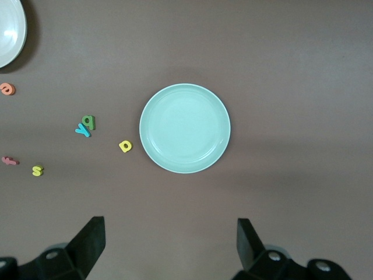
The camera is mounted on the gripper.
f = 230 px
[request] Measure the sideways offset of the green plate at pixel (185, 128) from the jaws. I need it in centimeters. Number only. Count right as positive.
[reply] 0.8
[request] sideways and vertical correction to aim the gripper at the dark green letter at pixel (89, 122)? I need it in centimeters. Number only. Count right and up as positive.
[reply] [-21.1, 6.1]
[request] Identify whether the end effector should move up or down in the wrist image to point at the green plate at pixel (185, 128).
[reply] up
